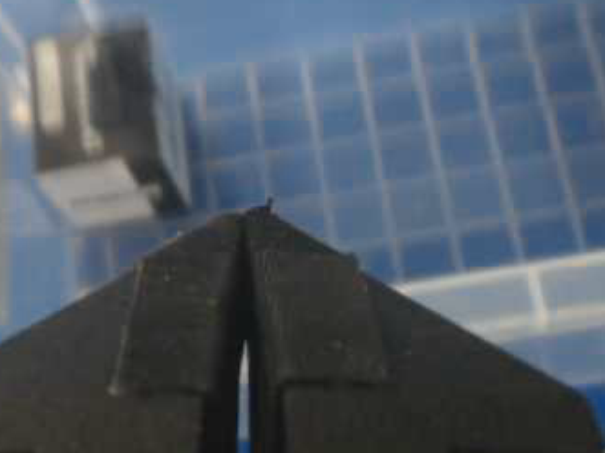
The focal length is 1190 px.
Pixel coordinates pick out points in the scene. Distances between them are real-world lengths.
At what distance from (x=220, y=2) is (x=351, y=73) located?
6.3 cm

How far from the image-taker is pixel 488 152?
45.8 cm

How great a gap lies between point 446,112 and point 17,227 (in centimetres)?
17.1

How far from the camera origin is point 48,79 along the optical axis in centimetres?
44.0

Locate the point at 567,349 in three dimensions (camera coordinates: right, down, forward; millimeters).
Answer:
(79, 37, 364)

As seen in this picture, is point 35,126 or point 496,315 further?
point 35,126

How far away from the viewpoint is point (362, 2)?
466mm

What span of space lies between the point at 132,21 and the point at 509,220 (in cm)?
15.9

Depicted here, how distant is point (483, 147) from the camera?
1.507 ft

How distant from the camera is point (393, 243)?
1.473 feet

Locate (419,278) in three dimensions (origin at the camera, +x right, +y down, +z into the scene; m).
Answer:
(0.043, 0.019, 0.443)

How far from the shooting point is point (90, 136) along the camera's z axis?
0.43m

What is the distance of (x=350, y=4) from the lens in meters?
0.47

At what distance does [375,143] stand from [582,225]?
0.272ft

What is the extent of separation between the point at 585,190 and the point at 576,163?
0.01m

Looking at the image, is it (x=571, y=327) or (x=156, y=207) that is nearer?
(x=571, y=327)

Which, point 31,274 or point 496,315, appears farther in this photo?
point 31,274

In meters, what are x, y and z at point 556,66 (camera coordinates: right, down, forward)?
(0.097, -0.062, 0.468)

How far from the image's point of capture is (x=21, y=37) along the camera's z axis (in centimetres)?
43.7

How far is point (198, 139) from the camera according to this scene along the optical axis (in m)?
0.47

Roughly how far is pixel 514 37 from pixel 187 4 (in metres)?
0.13
